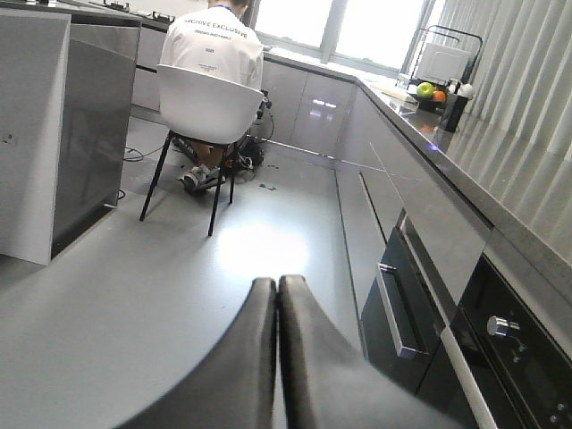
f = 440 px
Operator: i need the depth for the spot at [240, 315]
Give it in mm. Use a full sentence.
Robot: Along the camera's viewing axis, the spot at [240, 315] is 92 millimetres out.
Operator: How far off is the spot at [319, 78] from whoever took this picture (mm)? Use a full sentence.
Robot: Along the camera's viewing axis, the spot at [319, 78] is 3830 millimetres out.
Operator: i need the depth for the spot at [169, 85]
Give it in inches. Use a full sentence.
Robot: The spot at [169, 85] is at a depth of 81.6 inches.
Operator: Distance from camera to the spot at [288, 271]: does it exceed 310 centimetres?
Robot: no
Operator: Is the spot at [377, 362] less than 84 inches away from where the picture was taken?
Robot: yes
